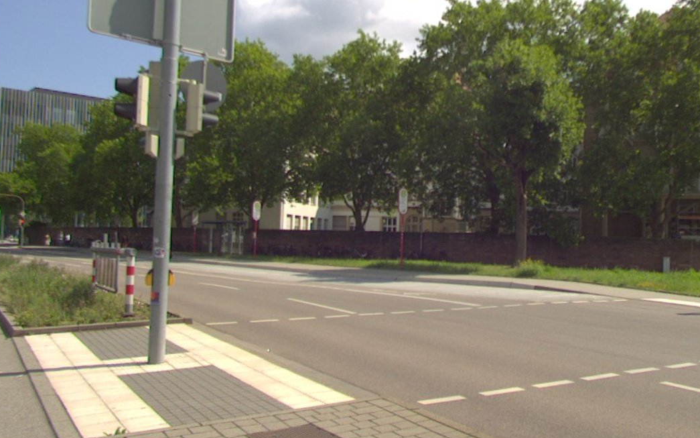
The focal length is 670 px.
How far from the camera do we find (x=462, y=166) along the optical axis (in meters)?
51.7

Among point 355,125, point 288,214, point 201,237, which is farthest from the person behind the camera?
point 288,214

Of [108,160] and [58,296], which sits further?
[108,160]

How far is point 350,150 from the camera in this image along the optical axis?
53168mm

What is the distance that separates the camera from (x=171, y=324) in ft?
35.1

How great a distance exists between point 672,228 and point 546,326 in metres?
49.5

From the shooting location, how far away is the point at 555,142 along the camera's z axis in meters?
27.3

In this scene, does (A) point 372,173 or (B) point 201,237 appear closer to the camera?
(A) point 372,173

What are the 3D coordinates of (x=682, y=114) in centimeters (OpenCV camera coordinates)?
(1927, -588, 3716)

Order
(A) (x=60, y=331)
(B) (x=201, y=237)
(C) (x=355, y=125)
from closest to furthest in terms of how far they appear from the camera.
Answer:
1. (A) (x=60, y=331)
2. (C) (x=355, y=125)
3. (B) (x=201, y=237)

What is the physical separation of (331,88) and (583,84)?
18.1 m

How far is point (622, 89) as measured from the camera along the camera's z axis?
40071mm

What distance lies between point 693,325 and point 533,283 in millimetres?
9818

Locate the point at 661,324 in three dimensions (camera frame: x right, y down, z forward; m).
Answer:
(5.41, 1.78, 11.18)

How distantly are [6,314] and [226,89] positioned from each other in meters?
6.24

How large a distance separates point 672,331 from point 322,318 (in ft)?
19.8

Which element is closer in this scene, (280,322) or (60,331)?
(60,331)

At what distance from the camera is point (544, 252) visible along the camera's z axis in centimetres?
4594

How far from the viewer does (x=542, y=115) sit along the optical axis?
26538 mm

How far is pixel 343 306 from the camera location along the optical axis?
47.0ft

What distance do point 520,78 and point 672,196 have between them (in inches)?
961

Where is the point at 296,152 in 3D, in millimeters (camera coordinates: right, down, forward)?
(-3874, -4786, 50022)

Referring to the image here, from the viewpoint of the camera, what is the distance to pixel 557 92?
97.5 ft
